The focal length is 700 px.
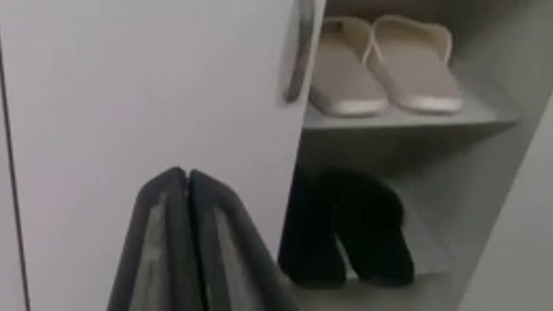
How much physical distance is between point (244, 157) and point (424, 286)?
14.23 inches

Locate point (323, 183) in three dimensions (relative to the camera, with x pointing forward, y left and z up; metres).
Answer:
(0.828, -0.049, -0.033)

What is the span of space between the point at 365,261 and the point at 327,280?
5.4 cm

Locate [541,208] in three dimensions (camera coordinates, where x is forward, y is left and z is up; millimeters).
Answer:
(669, -228, -50)

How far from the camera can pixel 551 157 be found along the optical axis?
649 millimetres

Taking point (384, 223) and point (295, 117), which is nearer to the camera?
point (295, 117)

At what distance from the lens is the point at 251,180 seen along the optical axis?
0.576 meters

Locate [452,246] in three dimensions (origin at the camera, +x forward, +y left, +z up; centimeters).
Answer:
(77.4, -18.0, -9.8)

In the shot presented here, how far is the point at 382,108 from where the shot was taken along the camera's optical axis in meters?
0.640

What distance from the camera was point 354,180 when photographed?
0.827 metres

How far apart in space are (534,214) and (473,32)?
0.197m

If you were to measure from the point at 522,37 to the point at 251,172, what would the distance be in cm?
28.3

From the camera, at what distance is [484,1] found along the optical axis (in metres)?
0.744

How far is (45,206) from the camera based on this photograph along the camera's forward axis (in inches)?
21.01

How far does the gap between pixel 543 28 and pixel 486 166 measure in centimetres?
13.9

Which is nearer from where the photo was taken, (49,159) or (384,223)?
(49,159)

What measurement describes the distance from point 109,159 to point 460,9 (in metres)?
0.429

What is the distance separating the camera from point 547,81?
0.641 metres

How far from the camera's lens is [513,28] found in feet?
2.272

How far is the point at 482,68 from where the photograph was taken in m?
0.741

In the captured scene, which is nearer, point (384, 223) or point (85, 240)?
point (85, 240)
